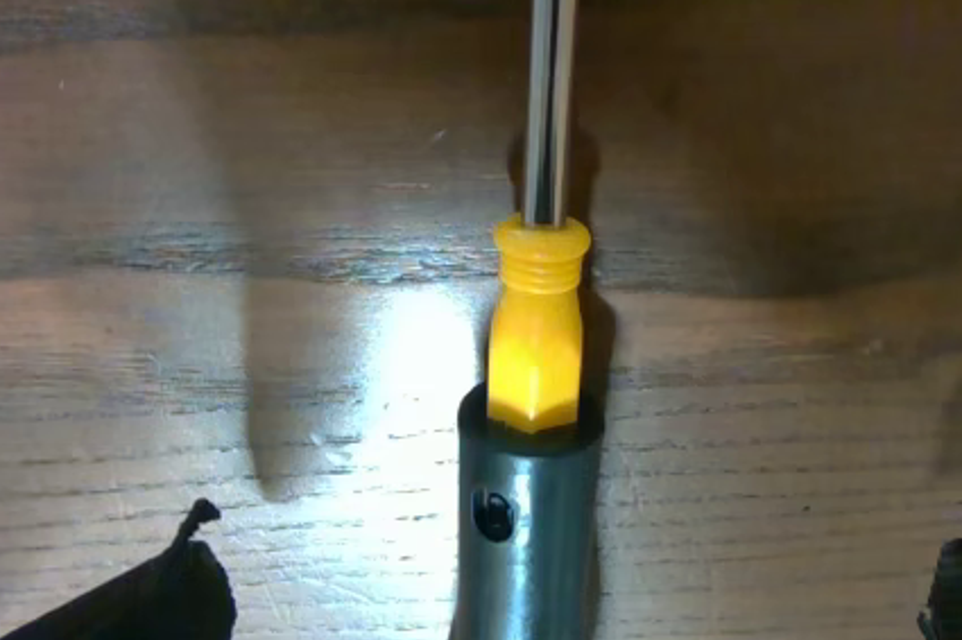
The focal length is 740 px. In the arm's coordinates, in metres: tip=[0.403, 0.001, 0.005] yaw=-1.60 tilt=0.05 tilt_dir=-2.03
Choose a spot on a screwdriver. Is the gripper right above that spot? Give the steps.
Screwdriver: at (530, 543)
Going straight down, the gripper lands at: (571, 605)
Offset right in the picture ≈ -0.004 m
Offset up in the picture ≈ 0.011 m
Picture right, in the arm's axes = (cos(yaw), sin(yaw)) = (cos(-1.60), sin(-1.60)) = (-0.029, -1.000)
Picture up, in the arm's axes = (-sin(yaw), cos(yaw)) = (1.000, -0.029)
Move = offset right × picture right + offset up × picture up = -0.004 × (-0.029, -1.000) + 0.011 × (1.000, -0.029) = (0.011, 0.004) m
Target = tip + move = (0.403, 0.001) + (0.011, 0.004) = (0.414, 0.005) m
Length of the move = √(0.011² + 0.004²) = 0.012 m
Lined up (within 0.02 m)? 0.012 < 0.02, so yes
